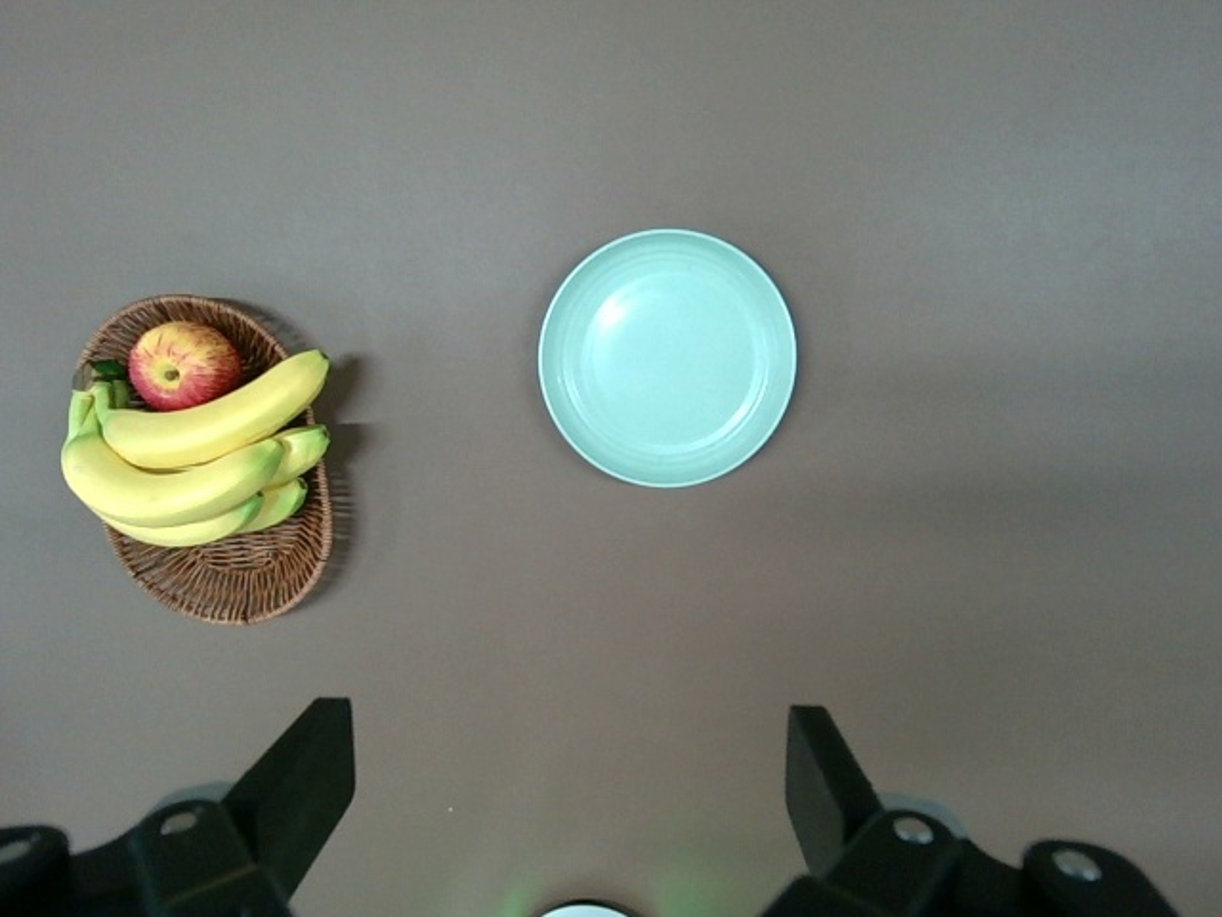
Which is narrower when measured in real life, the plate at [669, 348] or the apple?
the apple
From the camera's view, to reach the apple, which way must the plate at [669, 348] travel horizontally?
left
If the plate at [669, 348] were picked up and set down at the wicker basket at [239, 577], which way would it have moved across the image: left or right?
left
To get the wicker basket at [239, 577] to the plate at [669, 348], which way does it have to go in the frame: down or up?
up
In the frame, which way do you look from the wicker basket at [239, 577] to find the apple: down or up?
up
